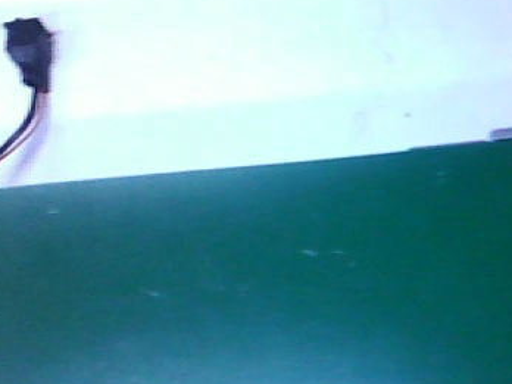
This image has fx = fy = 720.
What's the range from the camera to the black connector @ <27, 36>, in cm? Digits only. 38.7
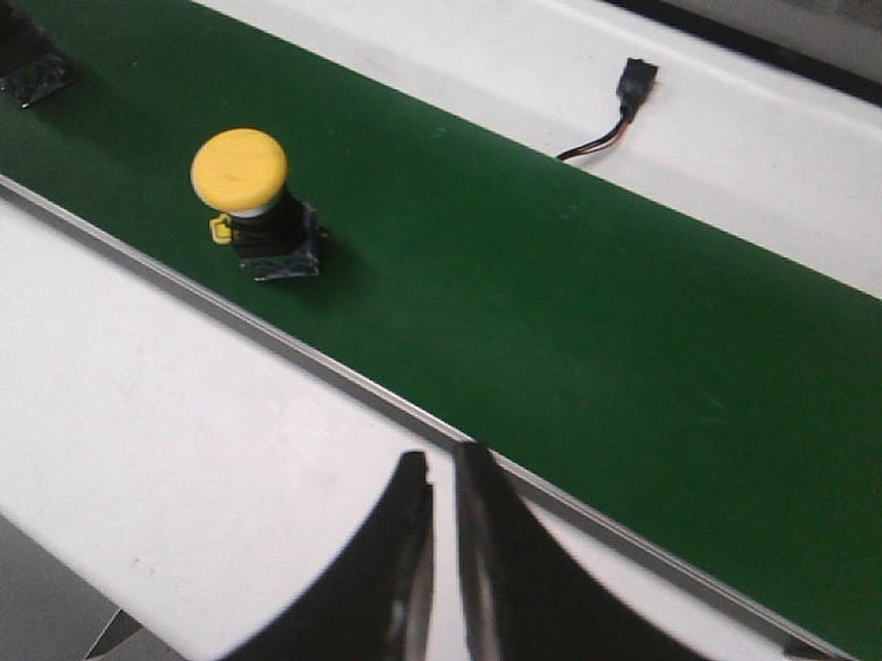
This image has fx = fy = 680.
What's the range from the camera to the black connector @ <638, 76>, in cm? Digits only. 42.9
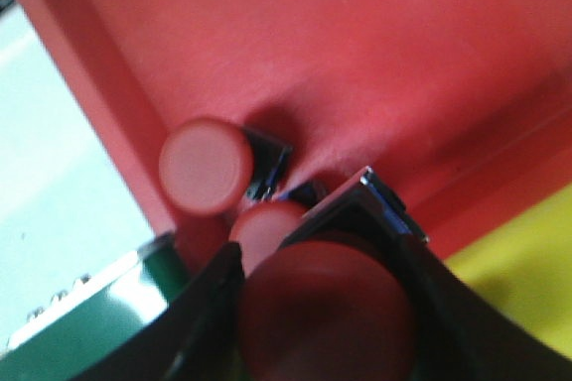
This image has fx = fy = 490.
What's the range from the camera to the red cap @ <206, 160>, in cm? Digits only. 19.2
